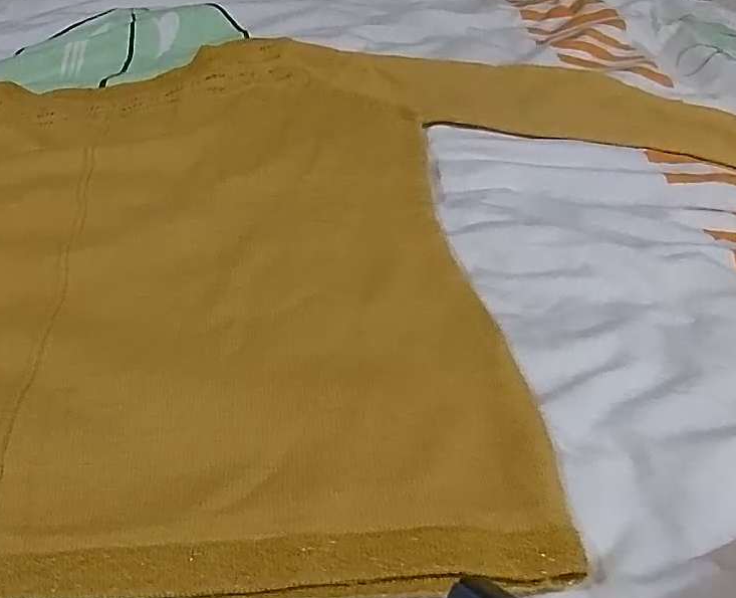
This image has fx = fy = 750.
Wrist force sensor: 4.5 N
Which one is more in the foreground, the spot at pixel (139, 78) or the mustard-yellow knit sweater at (96, 335)? Reply in plain English.
Going with the mustard-yellow knit sweater at (96, 335).
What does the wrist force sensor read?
4.5 N
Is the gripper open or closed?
It's not possible to tell, as only a small dark tip shows at the bottom edge.
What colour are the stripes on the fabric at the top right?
Orange
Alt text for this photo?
A knit garment with long sleeves lies spread out on rumpled, patterned fabric.
depth of the white quilt at (700, 354)
[centimetres] Reply in plain English.
Roughly 30.2 centimetres.
